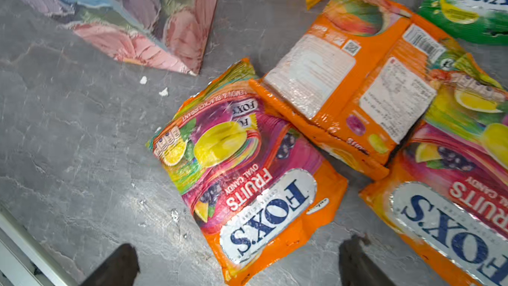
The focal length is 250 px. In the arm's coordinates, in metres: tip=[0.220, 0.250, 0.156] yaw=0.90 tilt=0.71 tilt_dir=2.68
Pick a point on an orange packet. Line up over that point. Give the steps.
Orange packet: at (352, 85)
Going straight down, the gripper lands at: (258, 215)
Offset right in the image ~ 0.083 m
Offset up in the image ~ 0.103 m
Image right, in the arm's axes = (cos(yaw), sin(yaw)) = (cos(0.90), sin(0.90)) = (0.622, 0.783)
Image up, in the arm's axes = (-sin(yaw), cos(yaw)) = (-0.783, 0.622)
Move = offset right * image right + offset up * image up = 0.083 * (0.622, 0.783) + 0.103 * (-0.783, 0.622) = (-0.029, 0.129) m
Goal = tip + move = (0.220, 0.250) + (-0.029, 0.129) = (0.191, 0.379) m
Length of the move = sqrt((-0.029)**2 + 0.129**2) = 0.132 m
Lined up to begin with (within 0.02 m)? 0.132 >= 0.02, so no
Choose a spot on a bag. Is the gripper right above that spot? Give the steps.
Bag: at (260, 188)
Going straight down, the gripper lands at: (258, 215)
Offset right in the image ~ 0.002 m
Offset up in the image ~ 0.021 m
Image right, in the arm's axes = (cos(yaw), sin(yaw)) = (cos(0.90), sin(0.90)) = (0.622, 0.783)
Image up, in the arm's axes = (-sin(yaw), cos(yaw)) = (-0.783, 0.622)
Move = offset right * image right + offset up * image up = 0.002 * (0.622, 0.783) + 0.021 * (-0.783, 0.622) = (-0.015, 0.015) m
Goal = tip + move = (0.220, 0.250) + (-0.015, 0.015) = (0.205, 0.265) m
Length of the move = sqrt((-0.015)**2 + 0.015**2) = 0.021 m
Lined up (within 0.02 m)? 0.021 >= 0.02, so no
